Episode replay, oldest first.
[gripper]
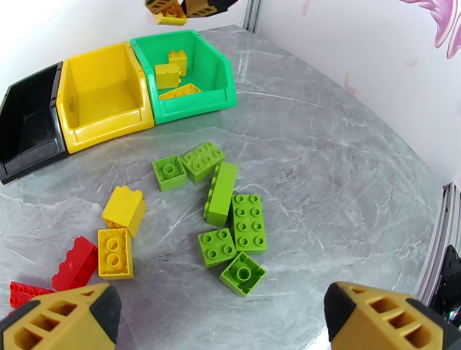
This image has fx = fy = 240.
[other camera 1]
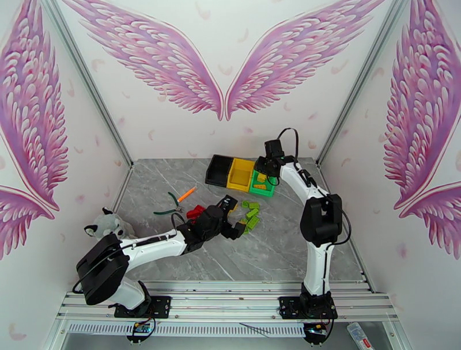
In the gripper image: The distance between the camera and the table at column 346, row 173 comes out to 12.8 in.
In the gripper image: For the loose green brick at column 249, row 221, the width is 1.3 in.
